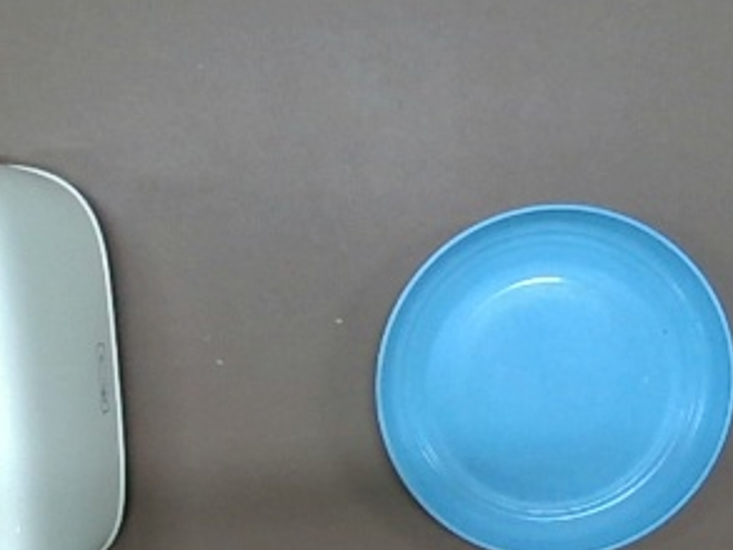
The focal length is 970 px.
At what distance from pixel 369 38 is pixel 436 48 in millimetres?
38

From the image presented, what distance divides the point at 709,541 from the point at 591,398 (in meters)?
0.11

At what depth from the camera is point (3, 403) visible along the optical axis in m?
0.40

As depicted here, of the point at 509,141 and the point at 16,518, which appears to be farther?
the point at 509,141

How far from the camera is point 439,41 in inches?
21.84

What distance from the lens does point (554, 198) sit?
0.56m

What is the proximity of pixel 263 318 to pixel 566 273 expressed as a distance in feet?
0.57

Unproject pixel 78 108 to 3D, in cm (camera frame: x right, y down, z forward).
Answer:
(-16.1, -9.1, 55.7)

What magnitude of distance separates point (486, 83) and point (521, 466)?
216 mm

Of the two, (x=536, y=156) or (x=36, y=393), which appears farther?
(x=536, y=156)

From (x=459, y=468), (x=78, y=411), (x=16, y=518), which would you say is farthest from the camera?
(x=459, y=468)

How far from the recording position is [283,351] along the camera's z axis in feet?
1.83

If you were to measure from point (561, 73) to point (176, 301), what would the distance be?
0.25 metres

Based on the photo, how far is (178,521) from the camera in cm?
56.0

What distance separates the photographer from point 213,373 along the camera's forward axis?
1.832 feet

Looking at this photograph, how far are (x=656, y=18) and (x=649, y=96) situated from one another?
0.135ft

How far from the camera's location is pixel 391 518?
1.833 feet

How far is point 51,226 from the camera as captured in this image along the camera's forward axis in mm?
471

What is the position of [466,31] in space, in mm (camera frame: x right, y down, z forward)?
(55, -132, 555)

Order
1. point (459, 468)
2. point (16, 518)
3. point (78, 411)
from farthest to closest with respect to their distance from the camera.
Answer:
point (459, 468), point (78, 411), point (16, 518)

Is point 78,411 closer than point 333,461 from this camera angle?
Yes

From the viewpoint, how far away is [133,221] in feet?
1.83

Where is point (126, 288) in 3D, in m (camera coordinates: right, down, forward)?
(-0.138, 0.009, 0.558)
